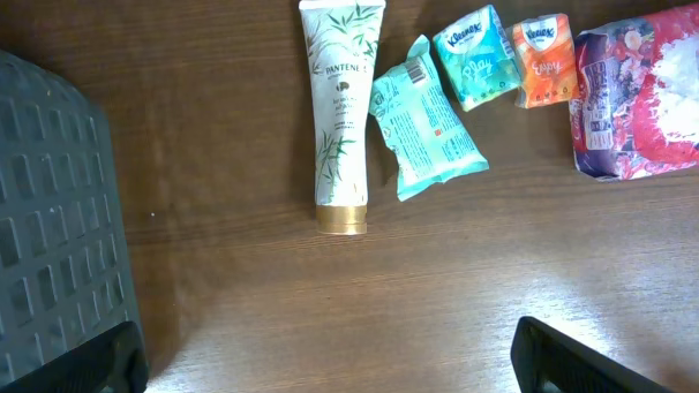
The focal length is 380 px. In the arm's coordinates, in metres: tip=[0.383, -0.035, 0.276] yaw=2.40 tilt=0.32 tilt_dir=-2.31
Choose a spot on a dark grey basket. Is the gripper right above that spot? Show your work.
Dark grey basket: pixel (30, 232)
Going straight down, the gripper lands at: (330, 211)
Gap right in the image ≈ -0.186 m
Gap up in the image ≈ -0.001 m
Image right, in the arm's axes = (cos(yaw), sin(yaw)) = (cos(2.40), sin(2.40)) = (-0.737, 0.675)
Image up, in the arm's axes = (-sin(yaw), cos(yaw)) = (-0.675, -0.737)
Move = gap right * image right + gap up * image up = -0.186 * (-0.737, 0.675) + (-0.001) * (-0.675, -0.737) = (0.138, -0.125) m
Goal = tip + move = (0.383, -0.035) + (0.138, -0.125) = (0.521, -0.160) m
Distance to move = sqrt(0.138^2 + (-0.125)^2) = 0.186 m
Lined up (within 0.02 m)? 0.186 >= 0.02, so no
